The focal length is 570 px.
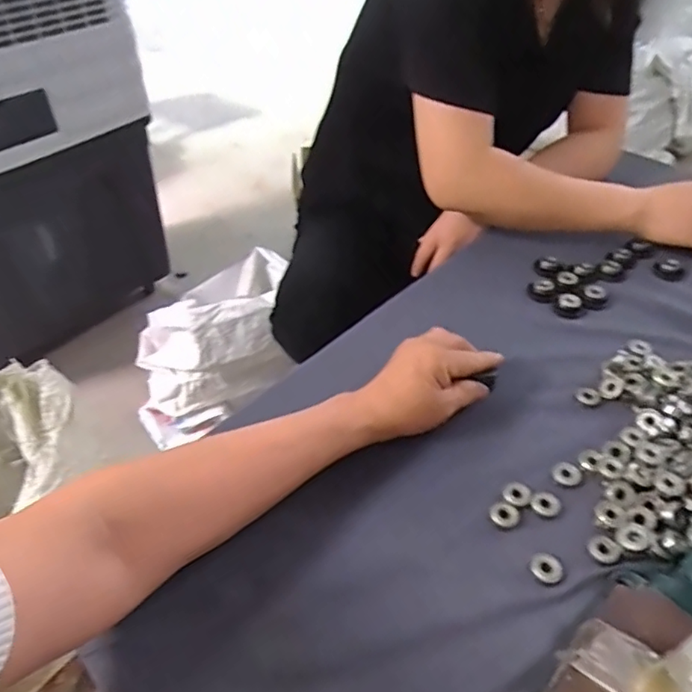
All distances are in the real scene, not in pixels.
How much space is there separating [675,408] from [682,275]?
25.9cm

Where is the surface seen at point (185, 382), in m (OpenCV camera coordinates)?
(-0.283, 0.065, 1.002)

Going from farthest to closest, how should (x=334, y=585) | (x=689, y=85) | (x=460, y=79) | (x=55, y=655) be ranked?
(x=689, y=85) → (x=460, y=79) → (x=334, y=585) → (x=55, y=655)

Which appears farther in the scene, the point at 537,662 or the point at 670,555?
the point at 670,555

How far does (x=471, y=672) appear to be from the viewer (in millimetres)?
351

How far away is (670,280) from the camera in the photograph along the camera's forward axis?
0.680 meters

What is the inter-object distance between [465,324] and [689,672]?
395 millimetres

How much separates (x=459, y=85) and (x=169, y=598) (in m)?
0.688

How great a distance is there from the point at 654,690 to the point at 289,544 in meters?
0.236

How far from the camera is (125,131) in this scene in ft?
3.842

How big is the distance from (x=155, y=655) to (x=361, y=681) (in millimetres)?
129

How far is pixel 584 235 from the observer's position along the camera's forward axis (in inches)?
29.03

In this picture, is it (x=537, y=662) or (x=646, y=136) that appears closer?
(x=537, y=662)

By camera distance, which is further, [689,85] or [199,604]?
[689,85]

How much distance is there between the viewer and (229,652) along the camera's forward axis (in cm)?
35.8

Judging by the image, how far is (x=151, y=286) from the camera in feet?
4.907

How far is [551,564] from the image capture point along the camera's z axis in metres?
0.404

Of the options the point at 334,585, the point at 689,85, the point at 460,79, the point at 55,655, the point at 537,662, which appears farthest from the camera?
the point at 689,85

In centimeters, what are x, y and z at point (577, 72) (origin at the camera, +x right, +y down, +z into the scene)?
(32.8, -38.9, 80.6)

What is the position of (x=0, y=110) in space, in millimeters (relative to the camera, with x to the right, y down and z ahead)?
(-622, -424, 1021)

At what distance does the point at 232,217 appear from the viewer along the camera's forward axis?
5.635 feet

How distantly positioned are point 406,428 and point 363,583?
0.123 metres

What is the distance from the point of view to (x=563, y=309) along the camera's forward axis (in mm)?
626
